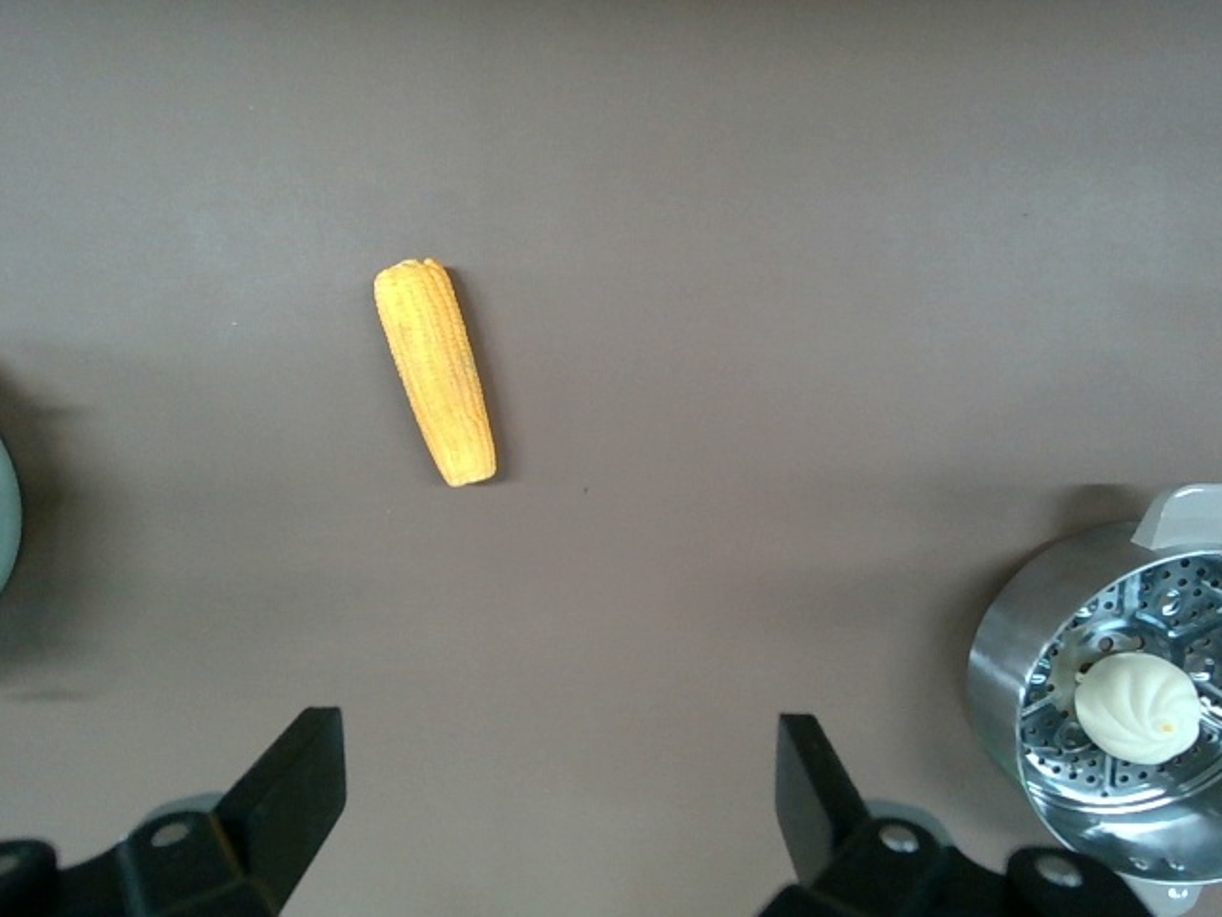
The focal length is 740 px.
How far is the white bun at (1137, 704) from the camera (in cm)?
51.7
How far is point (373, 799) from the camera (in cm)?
59.6
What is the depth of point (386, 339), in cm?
52.9
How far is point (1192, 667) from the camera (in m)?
0.553
